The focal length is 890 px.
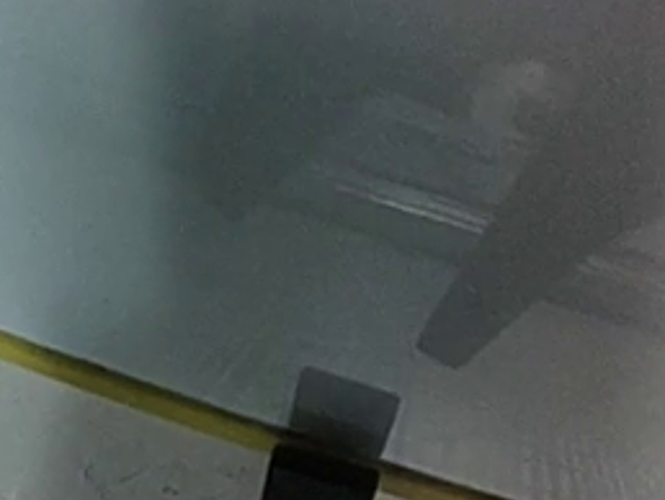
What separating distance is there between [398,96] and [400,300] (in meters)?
0.025

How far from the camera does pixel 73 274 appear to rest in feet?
0.326

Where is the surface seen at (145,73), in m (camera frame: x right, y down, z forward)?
(-0.016, -0.015, 0.074)

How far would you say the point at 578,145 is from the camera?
0.224ft

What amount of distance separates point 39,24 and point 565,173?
4.6 cm

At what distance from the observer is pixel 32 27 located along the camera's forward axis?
0.073m

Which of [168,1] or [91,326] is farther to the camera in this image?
[91,326]

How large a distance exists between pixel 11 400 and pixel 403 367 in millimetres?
74

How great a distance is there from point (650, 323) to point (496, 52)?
0.032m

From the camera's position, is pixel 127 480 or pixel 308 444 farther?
pixel 127 480

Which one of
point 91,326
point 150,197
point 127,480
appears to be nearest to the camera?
point 150,197

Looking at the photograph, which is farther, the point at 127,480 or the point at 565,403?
the point at 127,480

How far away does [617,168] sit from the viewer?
69 millimetres

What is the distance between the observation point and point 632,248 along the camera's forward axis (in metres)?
0.074

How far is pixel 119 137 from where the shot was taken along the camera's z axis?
81mm

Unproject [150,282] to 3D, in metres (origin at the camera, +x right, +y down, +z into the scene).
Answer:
(-0.020, 0.004, 0.097)

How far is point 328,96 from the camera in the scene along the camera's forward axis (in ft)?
0.233

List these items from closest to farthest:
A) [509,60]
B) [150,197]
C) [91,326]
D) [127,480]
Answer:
[509,60]
[150,197]
[91,326]
[127,480]

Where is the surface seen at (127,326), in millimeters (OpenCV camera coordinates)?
(-25, 9, 105)

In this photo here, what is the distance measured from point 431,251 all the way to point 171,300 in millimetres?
32

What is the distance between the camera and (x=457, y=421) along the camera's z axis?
0.102 m

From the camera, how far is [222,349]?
0.103 m
